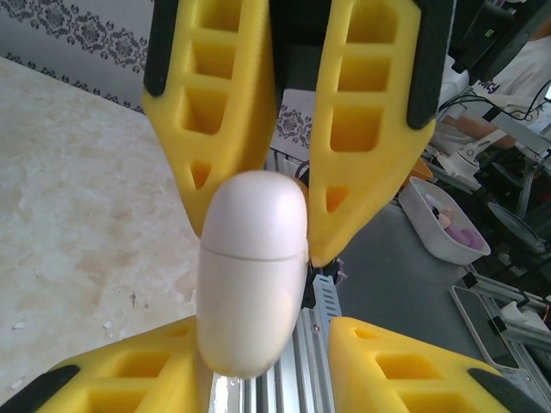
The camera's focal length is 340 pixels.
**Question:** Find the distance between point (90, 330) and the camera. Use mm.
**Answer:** 324

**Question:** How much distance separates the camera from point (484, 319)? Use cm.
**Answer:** 67.8

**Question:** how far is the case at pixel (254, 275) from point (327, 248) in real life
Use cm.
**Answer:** 2.2

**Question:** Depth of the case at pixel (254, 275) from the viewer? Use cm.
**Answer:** 6.4

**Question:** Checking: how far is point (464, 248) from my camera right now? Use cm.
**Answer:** 75.3

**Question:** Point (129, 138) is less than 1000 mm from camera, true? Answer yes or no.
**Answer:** yes

